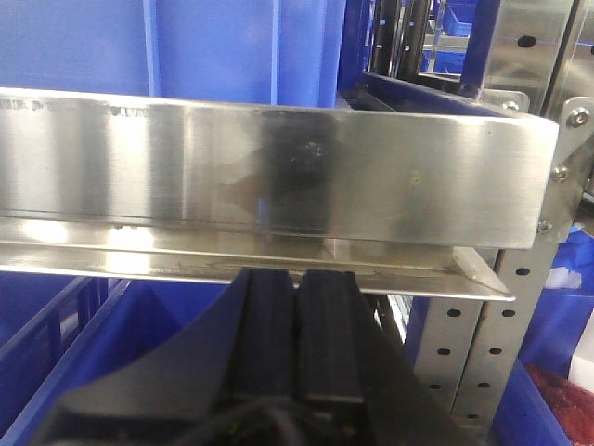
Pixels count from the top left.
Where along the depth axis is pixel x=135, y=393, counting from the camera? Reply in plain English. -> Looking through the camera, pixel x=135, y=393 is about 6.3 cm away.
Looking at this photo, would you say pixel x=245, y=53 is nearer to the camera than pixel x=71, y=375? Return a boolean. -> true
I want to know how far pixel x=532, y=272 is from the camera. Reply in plain English. -> The camera depth at pixel x=532, y=272 is 41.0 cm.
